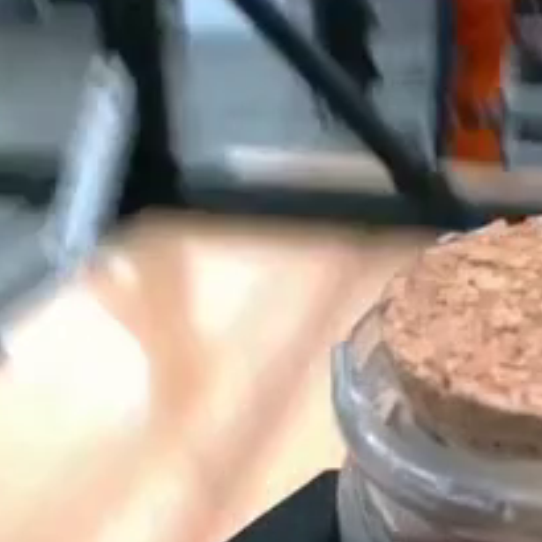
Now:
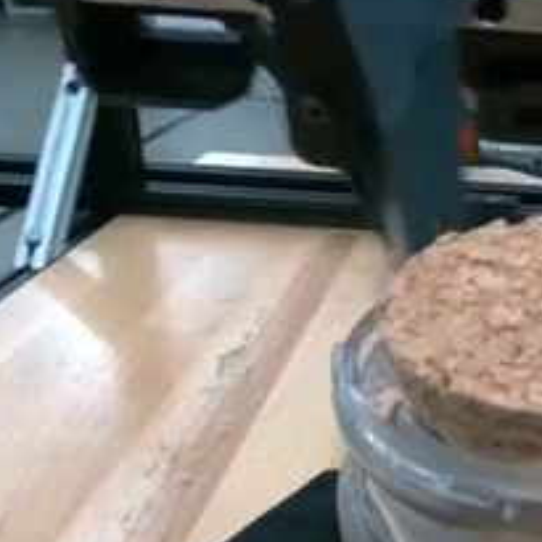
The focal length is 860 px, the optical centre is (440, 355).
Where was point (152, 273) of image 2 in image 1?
[182, 271]
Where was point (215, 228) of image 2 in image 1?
[244, 229]
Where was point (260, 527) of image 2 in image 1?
on the gripper
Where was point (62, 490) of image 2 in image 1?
[92, 485]
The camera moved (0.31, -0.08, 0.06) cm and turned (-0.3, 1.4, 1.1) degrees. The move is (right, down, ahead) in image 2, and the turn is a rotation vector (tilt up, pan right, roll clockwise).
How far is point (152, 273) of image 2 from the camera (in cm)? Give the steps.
Match in image 1: (182, 271)
Lens distortion: small
Without the rotation = (182, 271) rotated by (0.3, -1.4, -1.1) degrees = (157, 271)
Parallax in x = 157 - 152 = 5 px, too small to triangulate
Depth ≈ 53.6 cm
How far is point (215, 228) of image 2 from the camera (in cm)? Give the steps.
Match in image 1: (244, 229)
Lens distortion: small
Without the rotation = (244, 229) rotated by (0.3, -1.4, -1.1) degrees = (219, 228)
Parallax in x = 219 - 215 = 4 px, too small to triangulate
Depth ≈ 61.5 cm
